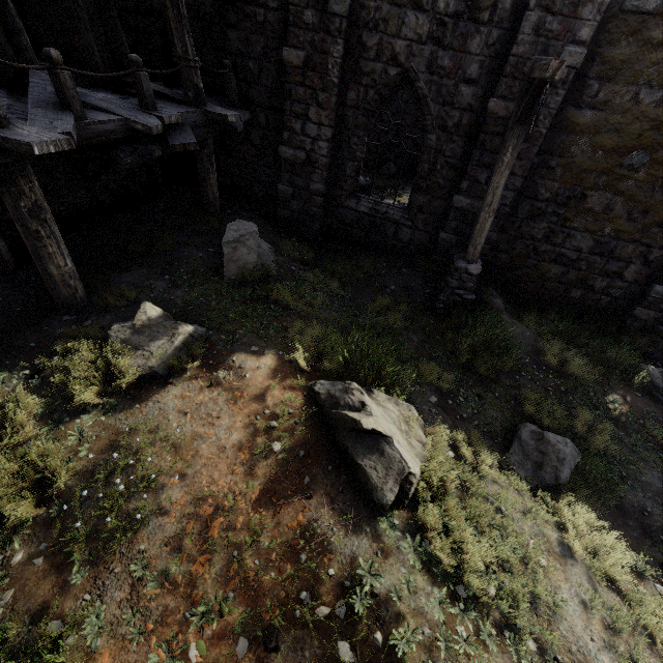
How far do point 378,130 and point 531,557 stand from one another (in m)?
18.3

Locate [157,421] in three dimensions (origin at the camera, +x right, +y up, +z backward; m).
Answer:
(-2.19, -1.13, -4.18)

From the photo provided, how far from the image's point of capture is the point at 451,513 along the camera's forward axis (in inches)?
156

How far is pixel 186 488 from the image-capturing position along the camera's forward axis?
12.1 ft

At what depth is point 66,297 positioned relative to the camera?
211 inches

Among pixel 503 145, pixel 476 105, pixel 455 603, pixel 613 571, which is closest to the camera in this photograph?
pixel 455 603

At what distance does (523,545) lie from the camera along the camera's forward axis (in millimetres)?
3840

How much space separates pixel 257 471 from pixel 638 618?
4.49 metres

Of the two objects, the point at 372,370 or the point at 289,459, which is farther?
the point at 372,370

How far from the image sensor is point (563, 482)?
468 cm

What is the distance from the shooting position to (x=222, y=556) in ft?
10.8

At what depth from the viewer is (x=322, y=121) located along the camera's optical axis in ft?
26.6

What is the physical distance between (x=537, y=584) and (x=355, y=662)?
6.86 ft

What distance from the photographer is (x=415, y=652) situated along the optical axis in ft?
9.55

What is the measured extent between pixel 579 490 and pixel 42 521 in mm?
7141

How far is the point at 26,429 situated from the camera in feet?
13.0

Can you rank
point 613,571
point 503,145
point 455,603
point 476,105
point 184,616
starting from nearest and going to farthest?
point 184,616
point 455,603
point 613,571
point 503,145
point 476,105

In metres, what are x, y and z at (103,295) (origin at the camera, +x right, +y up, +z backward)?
(-3.84, 0.60, -5.57)

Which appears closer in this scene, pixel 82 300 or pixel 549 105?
pixel 82 300

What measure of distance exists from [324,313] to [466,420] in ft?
10.6

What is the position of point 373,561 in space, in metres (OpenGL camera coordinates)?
(0.42, -2.28, -3.28)

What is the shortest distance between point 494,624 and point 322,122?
31.2 feet
